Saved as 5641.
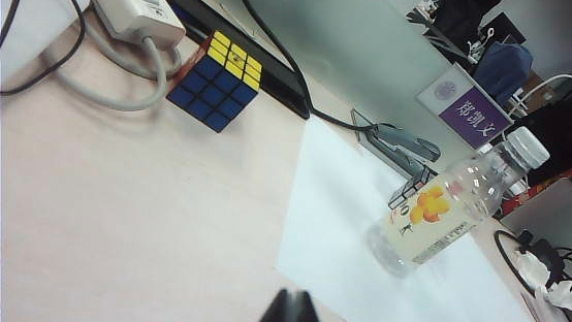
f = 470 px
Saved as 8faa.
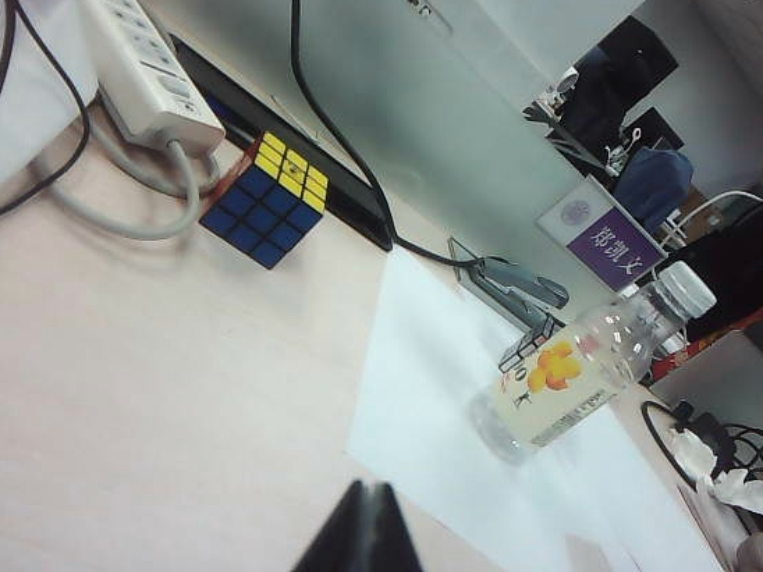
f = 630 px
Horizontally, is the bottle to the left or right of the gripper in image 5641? right
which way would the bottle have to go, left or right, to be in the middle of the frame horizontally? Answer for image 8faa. left
